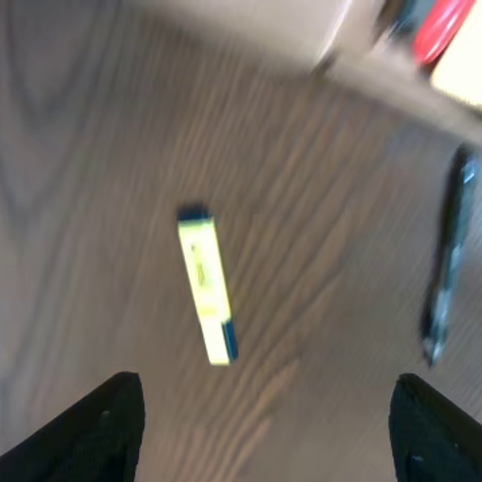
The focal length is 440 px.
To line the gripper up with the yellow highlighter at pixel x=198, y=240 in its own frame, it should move 4.4cm left and 5.8cm down.
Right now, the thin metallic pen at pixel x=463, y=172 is 21.0cm from the gripper tips.
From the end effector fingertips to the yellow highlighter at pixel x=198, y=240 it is 21.0cm.
